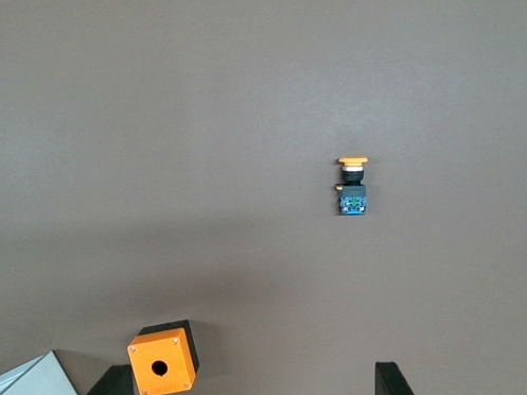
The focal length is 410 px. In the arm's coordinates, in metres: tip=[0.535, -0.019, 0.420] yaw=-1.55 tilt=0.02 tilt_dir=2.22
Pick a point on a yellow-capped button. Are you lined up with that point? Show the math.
Yellow-capped button: pixel (352, 186)
Where the gripper would land: (276, 224)
Offset right in the picture ≈ 0.104 m
Offset up in the picture ≈ 0.054 m
Picture right, in the arm's axes = (cos(yaw), sin(yaw)) = (cos(-1.55), sin(-1.55)) = (0.021, -1.000)
Picture up, in the arm's axes = (-sin(yaw), cos(yaw)) = (1.000, 0.021)
Move = offset right × picture right + offset up × picture up = 0.104 × (0.021, -1.000) + 0.054 × (1.000, 0.021) = (0.056, -0.103) m
Goal = tip + move = (0.535, -0.019) + (0.056, -0.103) = (0.591, -0.122) m
Length of the move = √(0.056² + (-0.103)²) = 0.117 m
Lined up (within 0.02 m)? 0.117 ≥ 0.02, so no
